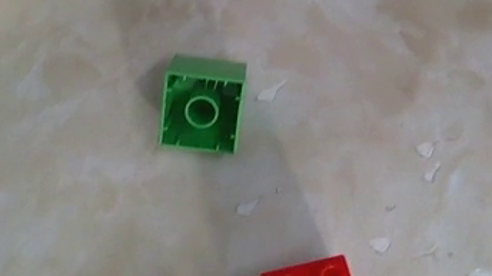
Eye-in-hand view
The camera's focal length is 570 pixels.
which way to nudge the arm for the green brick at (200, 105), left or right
left
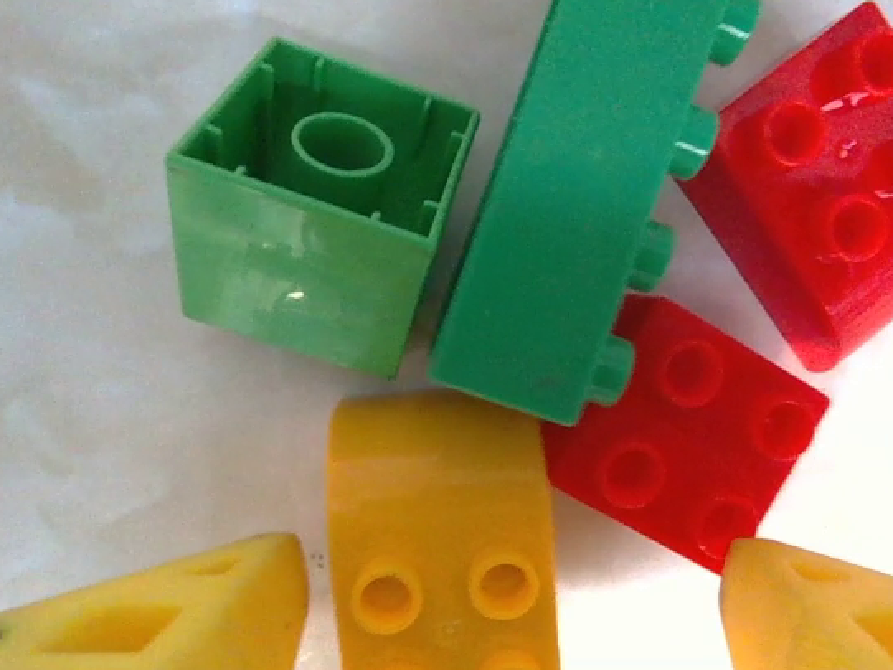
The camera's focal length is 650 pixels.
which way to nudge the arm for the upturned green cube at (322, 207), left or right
left
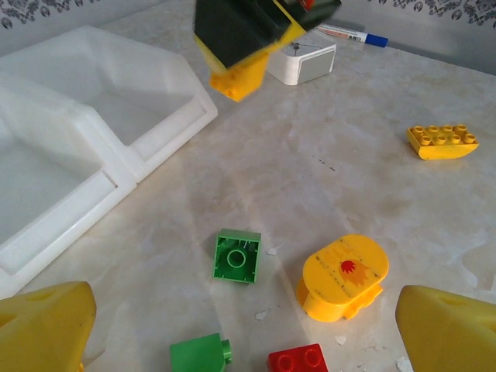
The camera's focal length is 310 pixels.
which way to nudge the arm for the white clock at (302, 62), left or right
right
